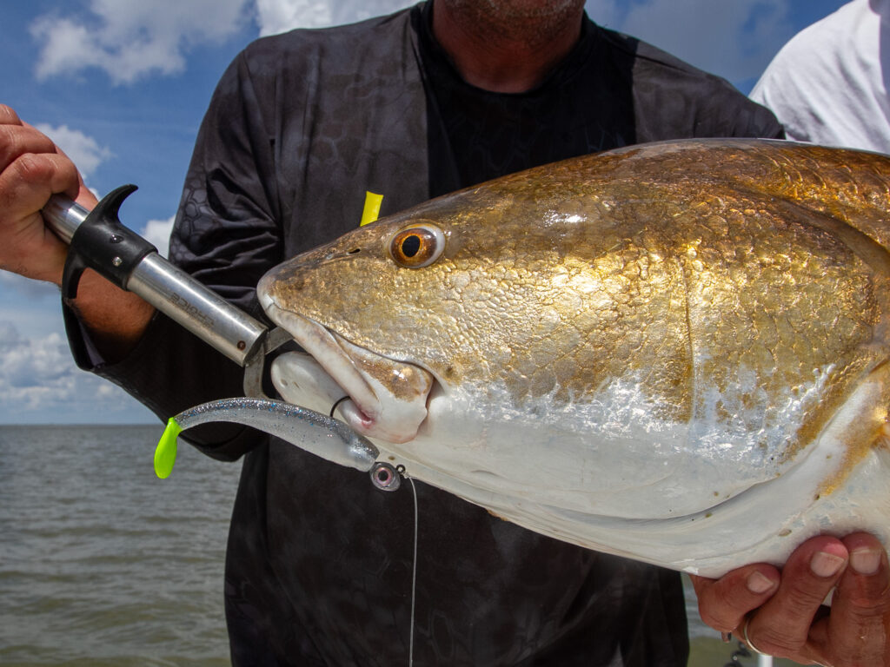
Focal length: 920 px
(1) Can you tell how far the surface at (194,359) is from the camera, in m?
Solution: It's roughly 0.625 metres from the lens.
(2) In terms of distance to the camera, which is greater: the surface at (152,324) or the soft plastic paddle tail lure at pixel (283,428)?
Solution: The surface at (152,324) is the more distant one.
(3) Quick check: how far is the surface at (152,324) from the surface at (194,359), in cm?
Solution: My estimate is 4.0 centimetres.
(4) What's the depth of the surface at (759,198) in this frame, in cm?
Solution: The depth is 43.1 centimetres.
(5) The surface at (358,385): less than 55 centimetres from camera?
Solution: Yes.
